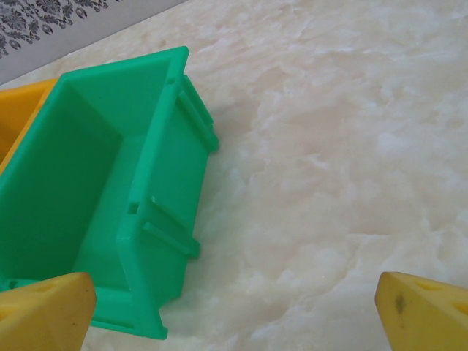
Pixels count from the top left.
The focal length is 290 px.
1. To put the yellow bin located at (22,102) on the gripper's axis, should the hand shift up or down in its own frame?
up
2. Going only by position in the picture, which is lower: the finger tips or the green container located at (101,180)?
the finger tips
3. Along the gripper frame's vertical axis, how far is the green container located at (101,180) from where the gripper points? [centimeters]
down 4.3cm
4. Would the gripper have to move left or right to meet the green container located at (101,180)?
left
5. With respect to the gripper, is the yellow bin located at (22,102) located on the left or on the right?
left
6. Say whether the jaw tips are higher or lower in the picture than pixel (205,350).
higher
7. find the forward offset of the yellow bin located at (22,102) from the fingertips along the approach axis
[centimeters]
about 19.9cm
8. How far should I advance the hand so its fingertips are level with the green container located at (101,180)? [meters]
about 0.166m
